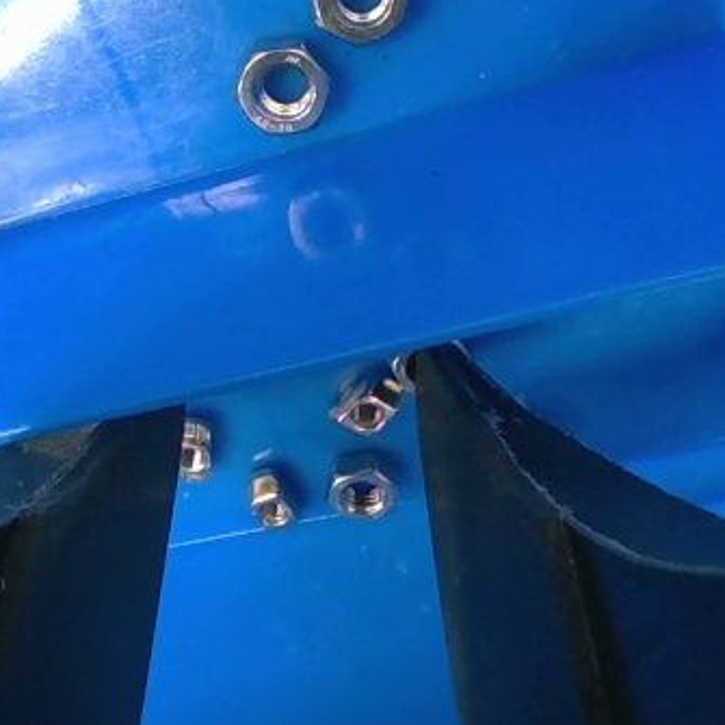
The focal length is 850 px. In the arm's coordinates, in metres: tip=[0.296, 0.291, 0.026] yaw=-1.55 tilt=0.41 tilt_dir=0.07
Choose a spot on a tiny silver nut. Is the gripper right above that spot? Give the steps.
Tiny silver nut: pixel (273, 115)
Where the gripper would land: (300, 337)
Error right in the image ≈ -0.003 m
Error up in the image ≈ 0.043 m
Image right, in the arm's axes = (cos(yaw), sin(yaw)) = (cos(-1.55), sin(-1.55)) = (0.021, -1.000)
Image up, in the arm's axes = (-sin(yaw), cos(yaw)) = (1.000, 0.021)
Move = error right × image right + error up × image up = -0.003 × (0.021, -1.000) + 0.043 × (1.000, 0.021) = (0.043, 0.004) m
Target = tip + move = (0.296, 0.291) + (0.043, 0.004) = (0.339, 0.295) m
Distance to move = √(0.043² + 0.004²) = 0.043 m
Lined up (within 0.02 m)? 0.043 ≥ 0.02, so no
